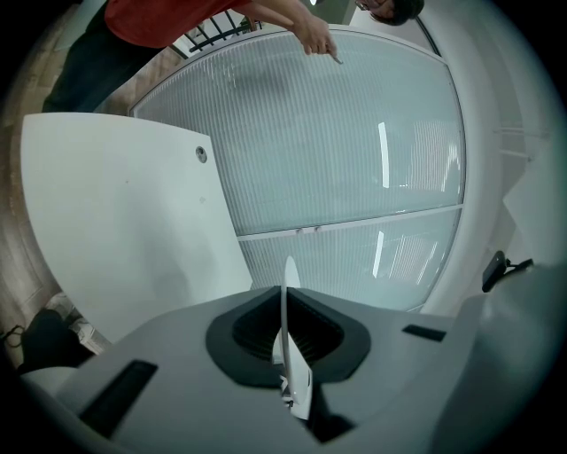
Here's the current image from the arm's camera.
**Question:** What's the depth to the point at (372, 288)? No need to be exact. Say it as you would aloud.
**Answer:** Eighty-two centimetres.

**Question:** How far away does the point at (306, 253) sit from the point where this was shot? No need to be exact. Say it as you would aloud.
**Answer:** Seventy-four centimetres.

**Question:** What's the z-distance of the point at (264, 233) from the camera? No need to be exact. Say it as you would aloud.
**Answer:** Seventy-one centimetres.

